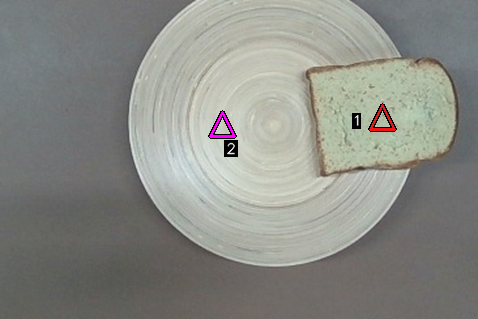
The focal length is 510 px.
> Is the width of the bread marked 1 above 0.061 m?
Yes
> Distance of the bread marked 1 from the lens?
0.508 m
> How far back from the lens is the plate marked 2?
0.559 m
